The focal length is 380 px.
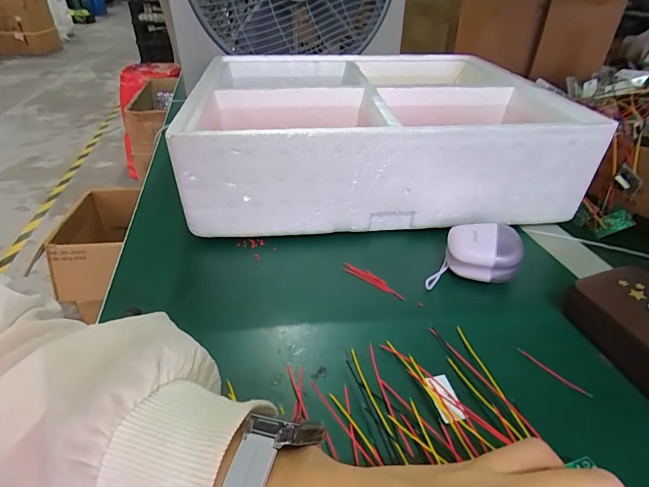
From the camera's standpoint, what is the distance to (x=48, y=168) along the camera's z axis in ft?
6.64

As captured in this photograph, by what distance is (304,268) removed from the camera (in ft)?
1.25

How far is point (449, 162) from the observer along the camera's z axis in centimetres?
33.1

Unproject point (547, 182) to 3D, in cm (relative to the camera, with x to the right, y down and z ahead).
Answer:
(20.9, -5.7, 35.2)

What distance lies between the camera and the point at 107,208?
1.24 meters

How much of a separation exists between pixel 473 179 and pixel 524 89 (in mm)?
183

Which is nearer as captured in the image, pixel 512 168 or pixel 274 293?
pixel 512 168

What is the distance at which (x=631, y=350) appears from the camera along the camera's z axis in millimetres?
241

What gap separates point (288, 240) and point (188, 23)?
15.72 inches

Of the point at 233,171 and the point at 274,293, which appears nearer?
the point at 233,171

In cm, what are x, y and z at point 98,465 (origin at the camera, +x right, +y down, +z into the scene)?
(-9.1, 8.9, 15.2)

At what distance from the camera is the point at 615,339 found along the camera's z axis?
0.25 m

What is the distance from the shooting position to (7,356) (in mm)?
185

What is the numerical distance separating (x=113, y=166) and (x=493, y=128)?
219.5 centimetres

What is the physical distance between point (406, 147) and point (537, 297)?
0.541 ft

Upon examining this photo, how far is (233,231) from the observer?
13.85 inches

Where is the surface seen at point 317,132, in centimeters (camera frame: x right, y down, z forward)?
(-0.5, -9.0, 30.5)

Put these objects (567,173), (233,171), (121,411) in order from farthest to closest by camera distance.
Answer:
1. (567,173)
2. (233,171)
3. (121,411)

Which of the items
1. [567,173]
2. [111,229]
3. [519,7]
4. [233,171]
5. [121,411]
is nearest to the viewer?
[121,411]

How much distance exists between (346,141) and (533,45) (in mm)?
653

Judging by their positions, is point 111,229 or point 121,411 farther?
point 111,229

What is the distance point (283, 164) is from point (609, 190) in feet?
1.14

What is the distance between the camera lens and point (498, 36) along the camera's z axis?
74.6 cm
